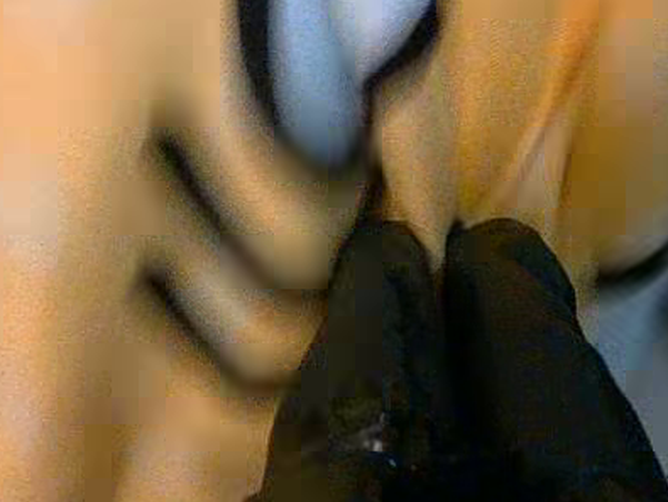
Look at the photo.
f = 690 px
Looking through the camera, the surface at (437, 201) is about 10 centimeters away.
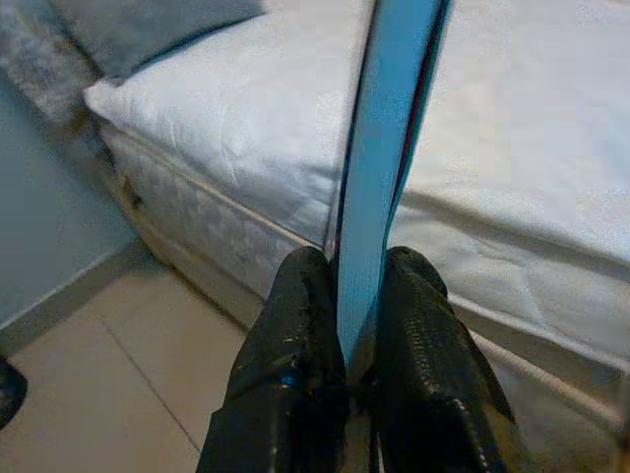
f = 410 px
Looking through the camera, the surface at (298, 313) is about 7 centimeters away.
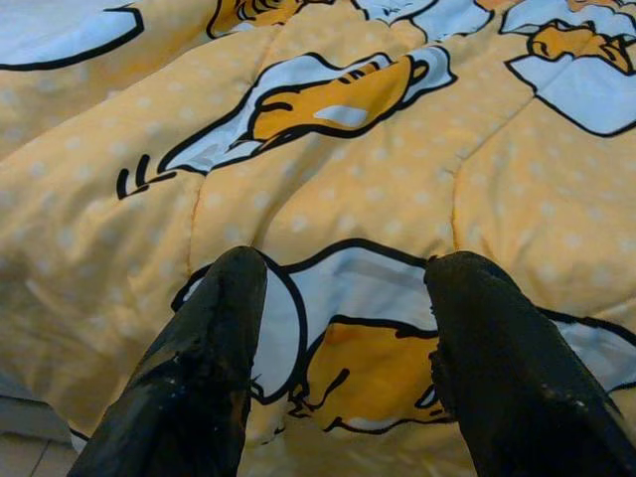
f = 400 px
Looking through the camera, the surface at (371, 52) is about 37 centimeters away.
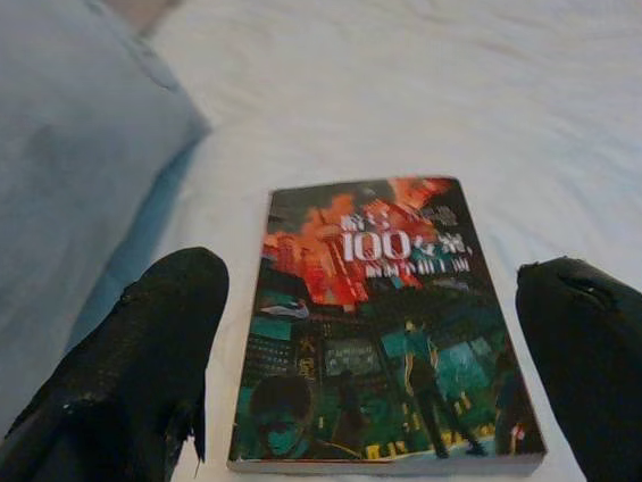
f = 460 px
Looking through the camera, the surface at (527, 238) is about 33 centimeters away.
